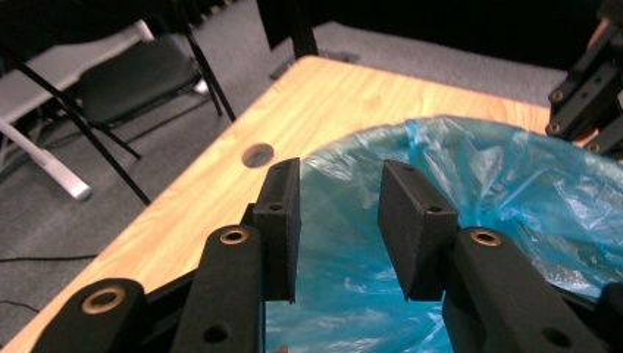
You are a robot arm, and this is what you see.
Input: How far into the scene is point (393, 199), counting from the camera? Use a full sentence.
Output: Along the camera's viewing axis, point (393, 199) is 0.096 m out.
Input: I'm trying to figure out if point (153, 96) or point (105, 206) is closer to the camera. Which? Use a full sentence.
Output: Comparing point (153, 96) and point (105, 206), the smaller distance from the camera belongs to point (153, 96).
Input: Which is closer: point (177, 59), point (18, 187)? Use a full sentence.
Output: Of point (177, 59) and point (18, 187), the lower depth value goes to point (177, 59).
